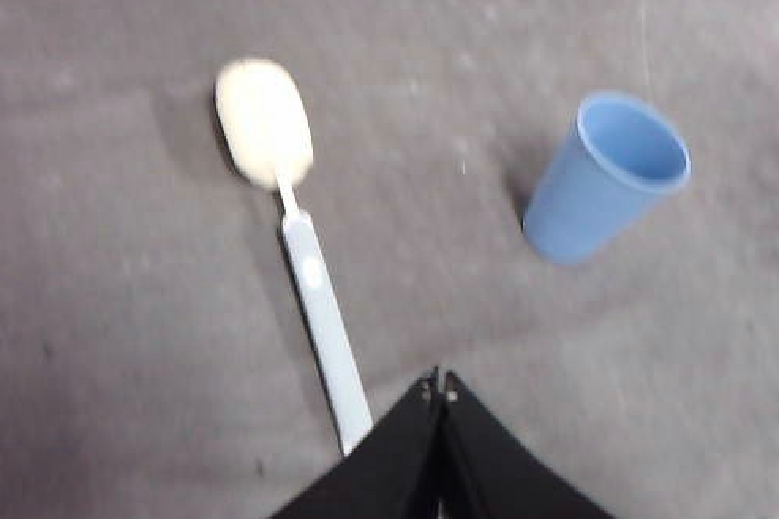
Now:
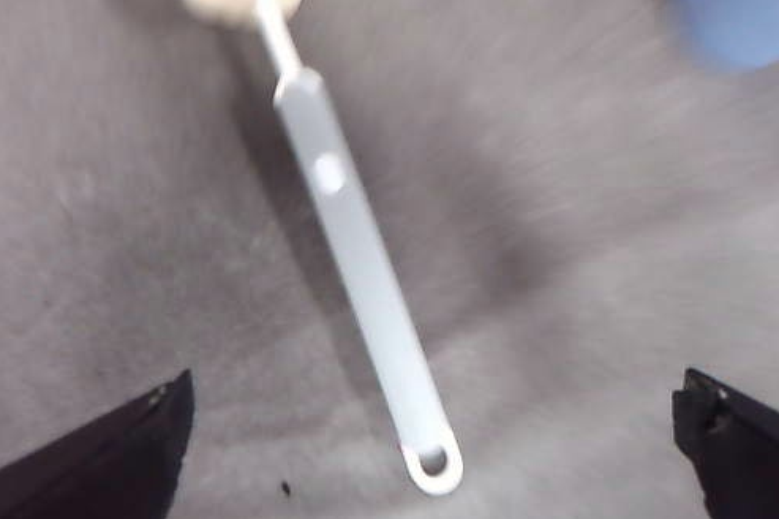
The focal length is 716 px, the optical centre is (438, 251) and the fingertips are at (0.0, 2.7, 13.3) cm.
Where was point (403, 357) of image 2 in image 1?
[349, 384]
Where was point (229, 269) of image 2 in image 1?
[235, 327]
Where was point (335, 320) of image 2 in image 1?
[302, 368]
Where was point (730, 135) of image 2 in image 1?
[553, 294]
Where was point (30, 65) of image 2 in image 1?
[115, 188]
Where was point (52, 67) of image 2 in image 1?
[130, 192]
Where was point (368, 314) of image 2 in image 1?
[329, 356]
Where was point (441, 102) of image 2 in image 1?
[380, 251]
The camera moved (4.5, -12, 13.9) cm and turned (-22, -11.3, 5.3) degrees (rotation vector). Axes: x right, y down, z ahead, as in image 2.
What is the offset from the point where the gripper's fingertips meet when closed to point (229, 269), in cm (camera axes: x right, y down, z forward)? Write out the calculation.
Match in image 1: (235, 327)
Lens distortion: small
Without the rotation = (235, 327) rotated by (22, 11.3, -5.3) degrees = (374, 60)
Disparity in y = 60 − 269 = -209 px
Pixels from centre = 60 − 251 = -191 px
Depth = (focal length × move down − pixels from centre × move ahead) / disparity = (716 × (-12) − (-191) × 13.9) / (-209) = (-8592 − (-2654.9)) / (-209) = -5937.1 / (-209) = 28.4 cm
Right of the camera = (x − centre x) × depth / focal length = (229 − 438) × 28.4 / 716 = -8.3 cm
Down from the camera = (y − centre y) × depth / focal length = (269 − 251) × 28.4 / 716 = 0.7 cm
From the fingertips = (right, down, depth) − fingertips = (-8.3, 0.7, 28.4) − (0.0, 2.7, 13.3) = (-8.3, -2.0, 15.1) cm
Between the fingers? no
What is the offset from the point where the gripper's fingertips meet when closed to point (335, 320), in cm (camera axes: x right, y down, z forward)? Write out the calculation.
Match in image 1: (302, 368)
Lens distortion: small
Without the rotation = (302, 368) rotated by (22, 11.3, -5.3) degrees = (444, 95)
Disparity in y = 95 − 320 = -225 px
Pixels from centre = 95 − 251 = -156 px
Depth = (focal length × move down − pixels from centre × move ahead) / disparity = (716 × (-12) − (-156) × 13.9) / (-225) = (-8592 − (-2168.4)) / (-225) = -6423.6 / (-225) = 28.5 cm
Right of the camera = (x − centre x) × depth / focal length = (335 − 438) × 28.5 / 716 = -4.1 cm
Down from the camera = (y − centre y) × depth / focal length = (320 − 251) × 28.5 / 716 = 2.7 cm
From the fingertips = (right, down, depth) − fingertips = (-4.1, 2.7, 28.5) − (0.0, 2.7, 13.3) = (-4.1, 0.0, 15.2) cm
Between the fingers? no
